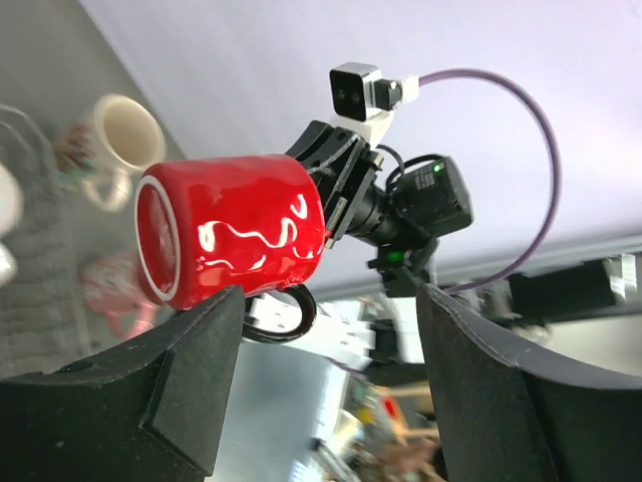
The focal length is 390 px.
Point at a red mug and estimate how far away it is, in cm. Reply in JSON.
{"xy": [224, 221], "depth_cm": 19.7}
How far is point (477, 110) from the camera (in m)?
0.641
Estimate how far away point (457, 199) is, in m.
0.347
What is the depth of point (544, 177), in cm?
68.5
